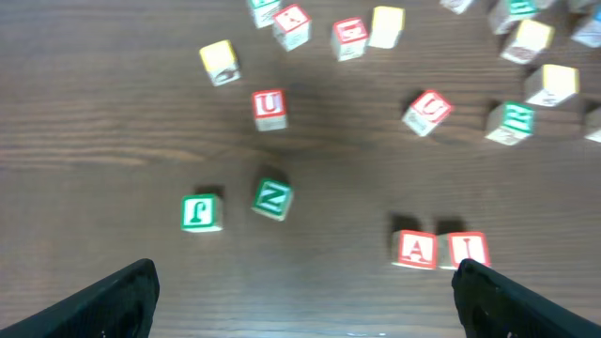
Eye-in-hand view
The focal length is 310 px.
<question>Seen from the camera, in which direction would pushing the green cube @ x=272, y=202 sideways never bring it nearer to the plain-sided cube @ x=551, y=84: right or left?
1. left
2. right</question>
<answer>1.</answer>
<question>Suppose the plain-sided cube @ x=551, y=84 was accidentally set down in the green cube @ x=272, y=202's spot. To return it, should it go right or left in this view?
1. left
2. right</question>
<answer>2.</answer>
